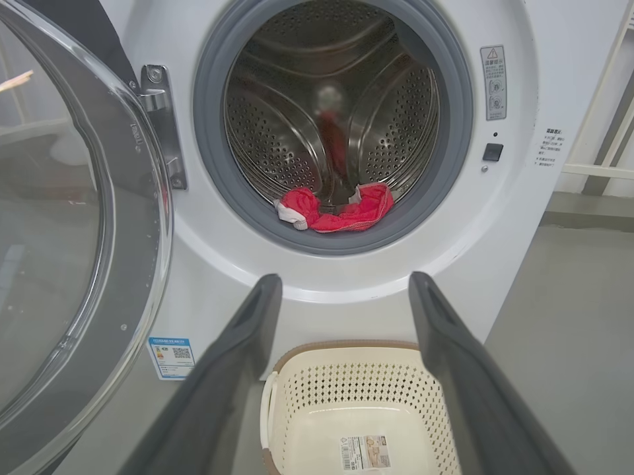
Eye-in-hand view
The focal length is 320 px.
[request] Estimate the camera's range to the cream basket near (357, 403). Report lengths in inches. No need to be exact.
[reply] It's roughly 23 inches from the lens.
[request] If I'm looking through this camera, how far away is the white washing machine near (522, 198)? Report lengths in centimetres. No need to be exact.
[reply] It's roughly 41 centimetres from the lens.
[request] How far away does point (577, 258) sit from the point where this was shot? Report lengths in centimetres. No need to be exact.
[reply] 110 centimetres or so.
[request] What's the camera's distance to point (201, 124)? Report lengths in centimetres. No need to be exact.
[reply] It's roughly 39 centimetres from the lens.
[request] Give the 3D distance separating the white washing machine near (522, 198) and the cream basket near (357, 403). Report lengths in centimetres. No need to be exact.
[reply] That's roughly 45 centimetres.
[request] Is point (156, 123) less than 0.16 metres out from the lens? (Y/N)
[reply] N
